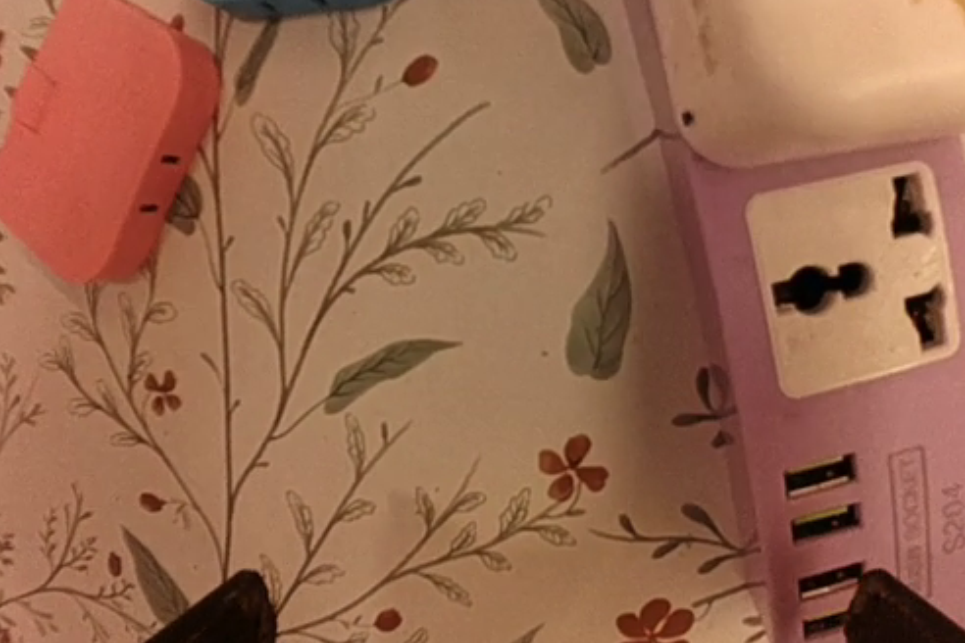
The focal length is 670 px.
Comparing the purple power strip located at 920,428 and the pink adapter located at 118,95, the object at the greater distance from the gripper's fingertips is the pink adapter.
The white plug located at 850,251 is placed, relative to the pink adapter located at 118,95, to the right in this shot.
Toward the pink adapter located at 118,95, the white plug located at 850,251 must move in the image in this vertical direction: up.
